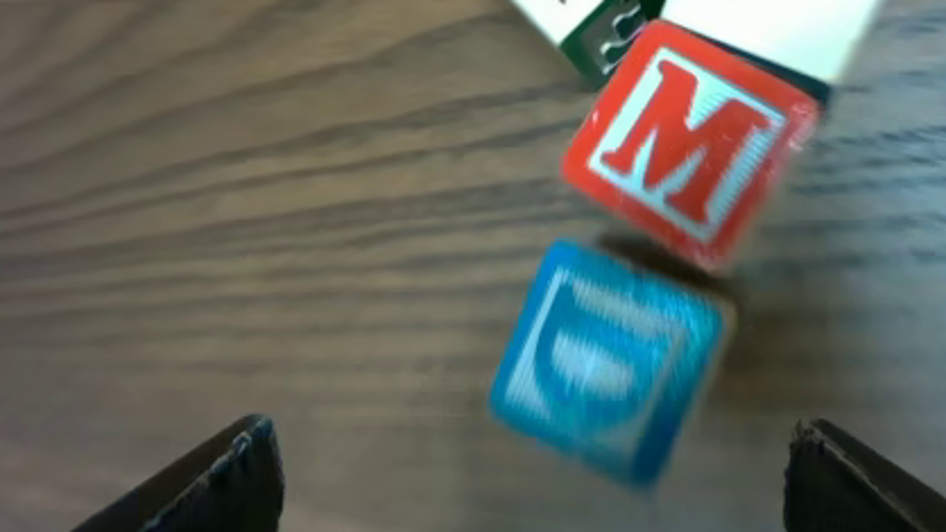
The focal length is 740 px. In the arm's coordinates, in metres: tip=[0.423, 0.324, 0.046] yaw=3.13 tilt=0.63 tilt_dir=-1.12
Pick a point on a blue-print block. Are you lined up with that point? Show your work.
Blue-print block: at (614, 349)
Spot straight below the gripper: (567, 431)
Gap right in the picture ≈ 0.007 m
Gap up in the picture ≈ 0.013 m
Picture right, in the arm's axes = (cos(yaw), sin(yaw)) = (cos(3.13), sin(3.13)) = (-1.000, 0.012)
Picture up, in the arm's axes = (-sin(yaw), cos(yaw)) = (-0.012, -1.000)
Move = gap right × picture right + gap up × picture up = 0.007 × (-1.000, 0.012) + 0.013 × (-0.012, -1.000) = (-0.007, -0.013) m
Goal = tip + move = (0.423, 0.324) + (-0.007, -0.013) = (0.416, 0.311) m
Distance to move = √((-0.007)² + (-0.013)²) = 0.015 m
Lined up (within 0.02 m)? 0.015 < 0.02, so yes
